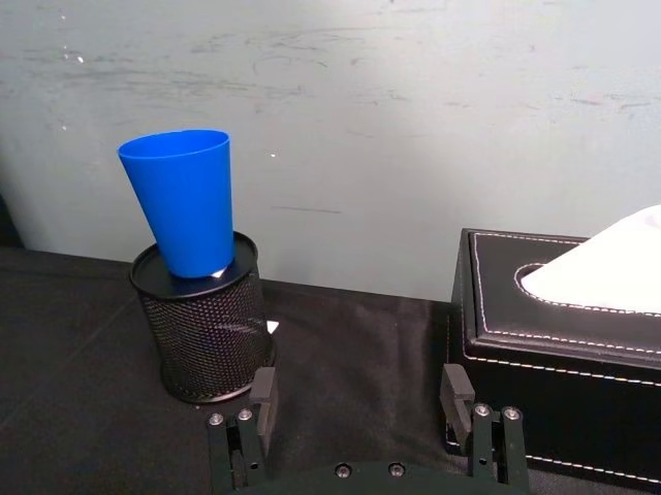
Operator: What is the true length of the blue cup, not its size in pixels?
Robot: 3.7 in.
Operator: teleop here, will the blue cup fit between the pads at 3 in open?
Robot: Yep.
